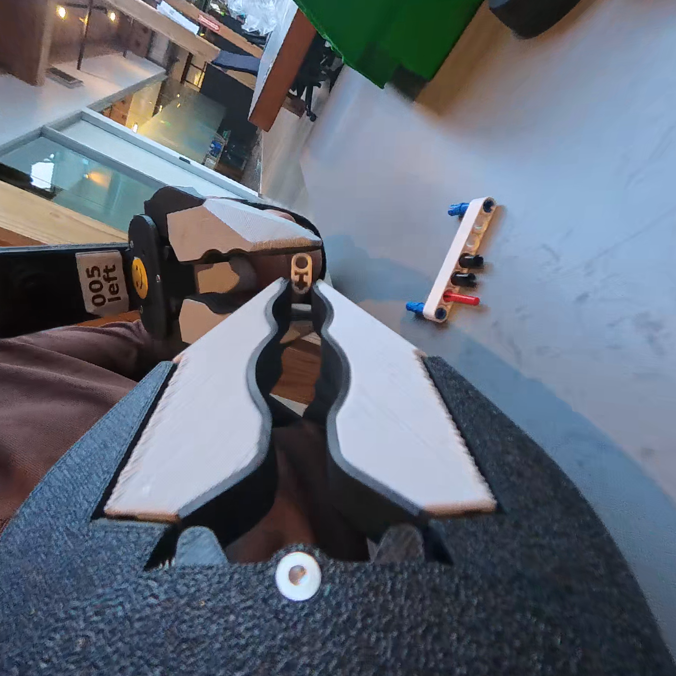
From this vantage point, how far off is the spot at (6, 81)? Answer in cm. Number only.
369.2

From this vantage point, how far off is the spot at (567, 331)? Answer in cm. Number only.
12.5

From this vantage point, how far off is the spot at (58, 524)? Answer in cm. Number only.
5.8

From this vantage point, how far off is the spot at (378, 533)? Answer in cm. Number only.
7.3

From this vantage point, how far off is the spot at (162, 16)? Answer in cm. Number only.
392.6

From this vantage point, how far off is the spot at (290, 471)? Answer in cm. Number only.
28.1

distance from camera to the spot at (310, 640)? Answer in cm. Number only.
4.7

